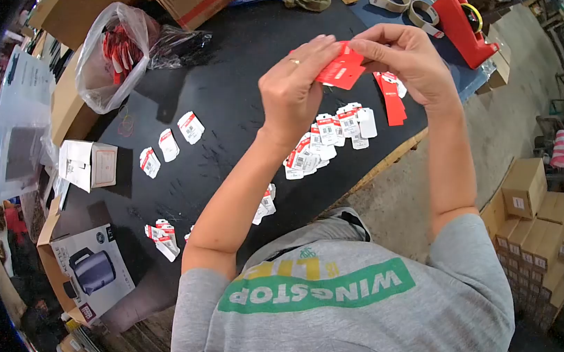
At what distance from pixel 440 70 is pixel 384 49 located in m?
0.06

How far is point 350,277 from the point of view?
22.7 cm

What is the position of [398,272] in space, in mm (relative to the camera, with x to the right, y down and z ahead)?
(133, 114, 203)

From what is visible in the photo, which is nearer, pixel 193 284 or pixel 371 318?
pixel 371 318

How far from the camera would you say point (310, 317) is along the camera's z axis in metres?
0.18

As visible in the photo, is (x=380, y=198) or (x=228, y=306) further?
(x=380, y=198)

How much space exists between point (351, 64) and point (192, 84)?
0.35m

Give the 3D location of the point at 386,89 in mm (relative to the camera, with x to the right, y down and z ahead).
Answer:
(204, -172, 359)

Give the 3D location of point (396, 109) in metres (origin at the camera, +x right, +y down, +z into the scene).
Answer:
(0.221, -0.131, 0.357)

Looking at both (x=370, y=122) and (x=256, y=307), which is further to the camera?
(x=370, y=122)

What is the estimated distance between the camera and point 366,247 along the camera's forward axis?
260 millimetres

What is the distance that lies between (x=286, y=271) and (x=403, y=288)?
0.14 m

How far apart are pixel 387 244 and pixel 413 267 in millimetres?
1141

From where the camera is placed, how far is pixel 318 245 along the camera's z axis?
0.991 feet

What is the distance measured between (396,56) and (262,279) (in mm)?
288

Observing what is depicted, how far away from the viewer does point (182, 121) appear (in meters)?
0.41

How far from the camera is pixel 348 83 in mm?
177

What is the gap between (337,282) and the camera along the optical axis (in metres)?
0.23

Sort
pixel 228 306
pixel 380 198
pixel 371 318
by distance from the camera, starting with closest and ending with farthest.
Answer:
1. pixel 371 318
2. pixel 228 306
3. pixel 380 198

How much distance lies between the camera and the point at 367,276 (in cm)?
21.9

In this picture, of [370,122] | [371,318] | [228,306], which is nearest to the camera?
[371,318]

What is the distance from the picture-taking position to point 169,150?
413mm

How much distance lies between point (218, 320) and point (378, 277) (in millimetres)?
185
